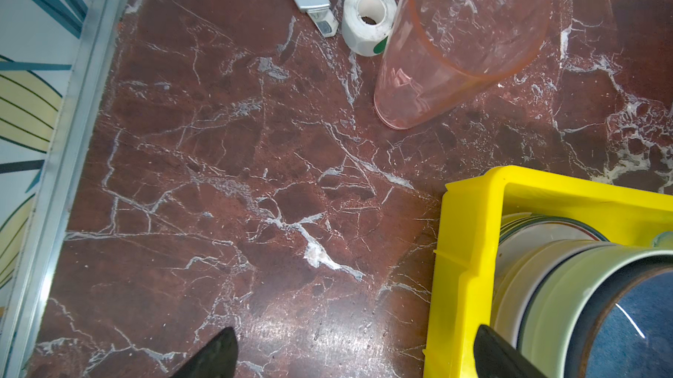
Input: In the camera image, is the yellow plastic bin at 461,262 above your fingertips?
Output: yes
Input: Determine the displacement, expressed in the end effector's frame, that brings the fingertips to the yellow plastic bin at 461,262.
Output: right: 90 mm / down: 52 mm / forward: 100 mm
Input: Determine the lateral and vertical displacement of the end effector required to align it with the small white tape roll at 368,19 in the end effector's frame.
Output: right: 16 mm / up: 124 mm
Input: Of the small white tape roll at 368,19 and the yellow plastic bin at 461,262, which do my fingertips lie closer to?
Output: yellow plastic bin
